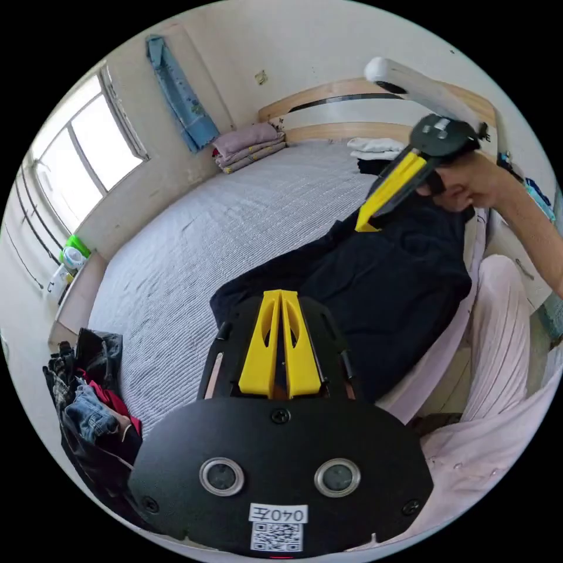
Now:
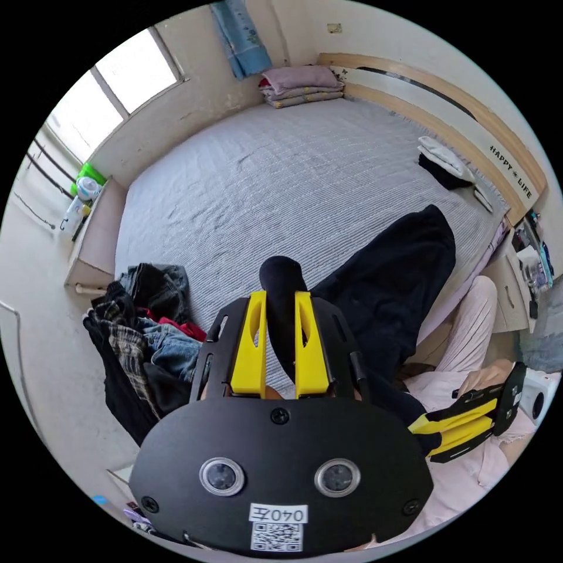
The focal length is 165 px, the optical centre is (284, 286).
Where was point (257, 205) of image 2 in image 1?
[183, 266]
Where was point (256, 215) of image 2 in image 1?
[179, 276]
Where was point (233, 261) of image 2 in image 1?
[152, 328]
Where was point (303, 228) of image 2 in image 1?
[215, 280]
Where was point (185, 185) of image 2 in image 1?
[142, 257]
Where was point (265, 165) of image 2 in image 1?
[202, 226]
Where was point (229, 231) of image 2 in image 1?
[156, 298]
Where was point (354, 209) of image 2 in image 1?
[276, 242]
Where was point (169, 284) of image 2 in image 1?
[103, 350]
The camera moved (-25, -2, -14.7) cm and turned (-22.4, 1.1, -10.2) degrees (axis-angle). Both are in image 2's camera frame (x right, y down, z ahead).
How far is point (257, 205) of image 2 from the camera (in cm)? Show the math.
Match in image 1: (183, 266)
Lens distortion: too large to triangulate
Depth ~ 61.5 cm
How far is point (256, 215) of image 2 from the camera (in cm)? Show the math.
Match in image 1: (179, 276)
Lens distortion: too large to triangulate
Depth ~ 60.0 cm
